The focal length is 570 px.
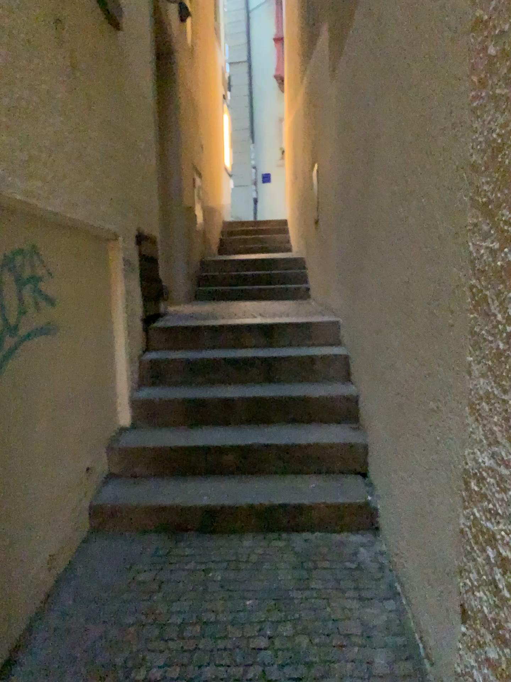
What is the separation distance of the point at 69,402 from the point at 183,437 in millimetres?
670

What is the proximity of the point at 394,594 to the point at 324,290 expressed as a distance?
3055 mm

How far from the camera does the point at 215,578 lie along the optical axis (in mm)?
2221

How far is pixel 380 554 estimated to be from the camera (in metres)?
2.32

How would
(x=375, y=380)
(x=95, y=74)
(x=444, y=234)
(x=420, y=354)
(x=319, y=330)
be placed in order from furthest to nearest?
(x=319, y=330), (x=95, y=74), (x=375, y=380), (x=420, y=354), (x=444, y=234)

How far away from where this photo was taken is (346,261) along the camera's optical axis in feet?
10.7

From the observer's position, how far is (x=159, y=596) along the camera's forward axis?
212 cm

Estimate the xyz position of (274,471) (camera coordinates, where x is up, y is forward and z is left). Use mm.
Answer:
(-697, 2871, -100)

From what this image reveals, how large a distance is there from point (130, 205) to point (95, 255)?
0.86 metres

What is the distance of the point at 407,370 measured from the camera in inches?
75.0

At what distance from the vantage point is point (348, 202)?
122 inches

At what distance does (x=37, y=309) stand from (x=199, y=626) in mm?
1297

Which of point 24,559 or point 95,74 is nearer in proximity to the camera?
point 24,559

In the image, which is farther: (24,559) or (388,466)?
(388,466)

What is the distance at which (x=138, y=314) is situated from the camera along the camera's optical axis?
3.86 meters

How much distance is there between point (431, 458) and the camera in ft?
5.39

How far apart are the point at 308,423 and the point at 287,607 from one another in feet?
4.05

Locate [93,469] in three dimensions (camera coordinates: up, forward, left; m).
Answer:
(-0.69, 2.89, 0.82)

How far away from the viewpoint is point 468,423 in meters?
1.37

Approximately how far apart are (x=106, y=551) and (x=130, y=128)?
263 cm

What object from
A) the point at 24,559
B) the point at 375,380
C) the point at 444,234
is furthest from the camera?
the point at 375,380

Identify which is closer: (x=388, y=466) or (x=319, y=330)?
(x=388, y=466)

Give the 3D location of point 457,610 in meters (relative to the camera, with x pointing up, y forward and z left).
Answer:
(-0.68, 1.40, -0.50)
